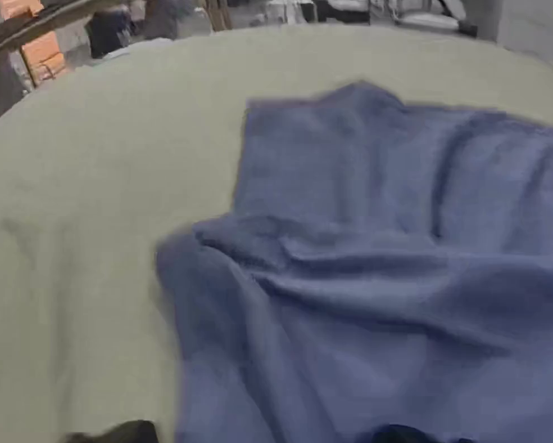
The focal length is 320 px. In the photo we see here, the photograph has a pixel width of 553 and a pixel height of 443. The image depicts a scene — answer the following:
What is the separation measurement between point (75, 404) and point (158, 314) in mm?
60

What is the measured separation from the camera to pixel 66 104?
0.497 meters

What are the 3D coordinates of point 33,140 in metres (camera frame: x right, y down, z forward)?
(-0.357, -0.142, 0.386)

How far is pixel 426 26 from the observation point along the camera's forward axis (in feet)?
7.300

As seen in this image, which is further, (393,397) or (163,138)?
(163,138)

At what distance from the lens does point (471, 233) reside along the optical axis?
0.161 meters

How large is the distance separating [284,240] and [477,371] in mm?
105

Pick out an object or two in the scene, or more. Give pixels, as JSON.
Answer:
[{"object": "shirt", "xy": [453, 277]}]

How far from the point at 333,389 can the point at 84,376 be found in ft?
0.373

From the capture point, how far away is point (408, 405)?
0.317ft

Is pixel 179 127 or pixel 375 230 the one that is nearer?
pixel 375 230

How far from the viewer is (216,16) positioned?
1442 millimetres

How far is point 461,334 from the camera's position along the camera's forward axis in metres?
0.114

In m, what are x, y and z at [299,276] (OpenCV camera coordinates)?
(0.010, 0.024, 0.138)

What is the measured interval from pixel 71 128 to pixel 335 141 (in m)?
0.359

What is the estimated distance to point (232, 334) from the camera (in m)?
0.121

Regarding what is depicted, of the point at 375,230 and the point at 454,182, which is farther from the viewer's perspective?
the point at 454,182

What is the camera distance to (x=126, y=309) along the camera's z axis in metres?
0.147
